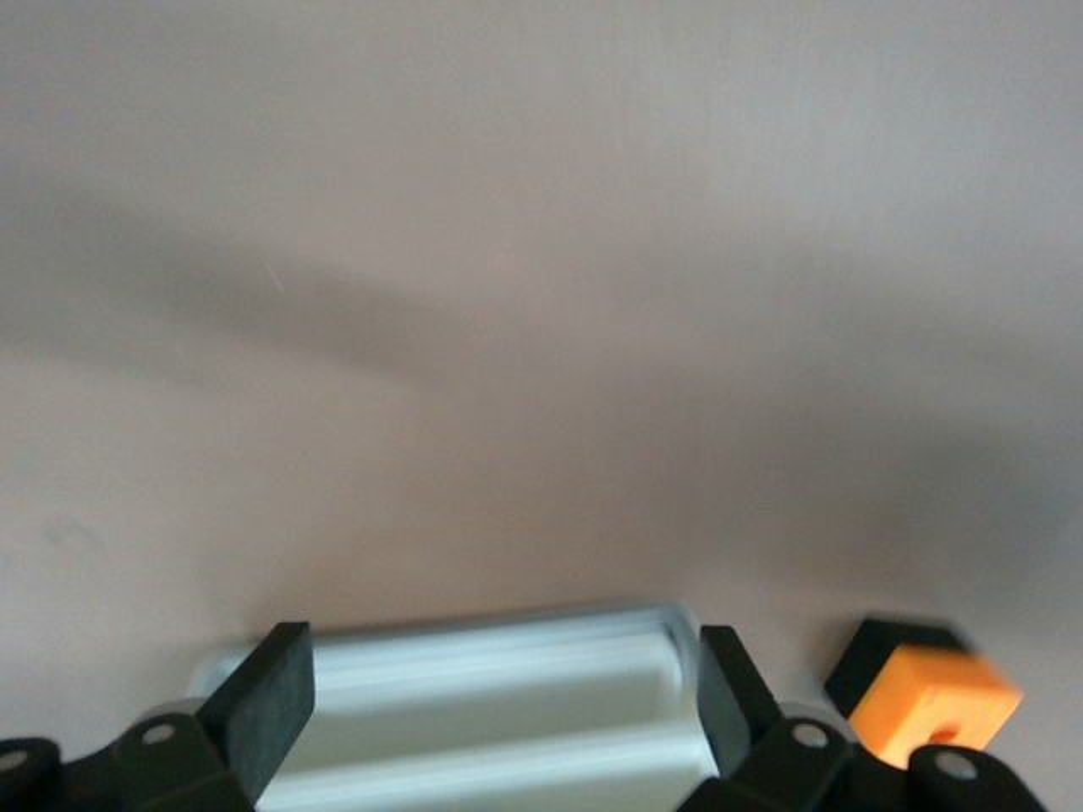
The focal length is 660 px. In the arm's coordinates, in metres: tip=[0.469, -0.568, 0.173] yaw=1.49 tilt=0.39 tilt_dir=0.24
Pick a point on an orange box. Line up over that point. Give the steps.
Orange box: pixel (931, 694)
Spot straight below the gripper: (477, 381)
Offset right in the image ≈ 0.256 m
Offset up in the image ≈ -0.200 m
Image right, in the arm's axes = (cos(yaw), sin(yaw)) = (cos(1.49), sin(1.49)) = (0.081, 0.997)
Image up, in the arm's axes = (-sin(yaw), cos(yaw)) = (-0.997, 0.081)
Move = offset right × image right + offset up × image up = 0.256 × (0.081, 0.997) + (-0.200) × (-0.997, 0.081) = (0.220, 0.239) m
New position = tip + move = (0.469, -0.568) + (0.220, 0.239) = (0.689, -0.329) m
Distance to move = √(0.220² + 0.239²) = 0.325 m
Lined up before the move (within 0.02 m)? 0.325 ≥ 0.02, so no
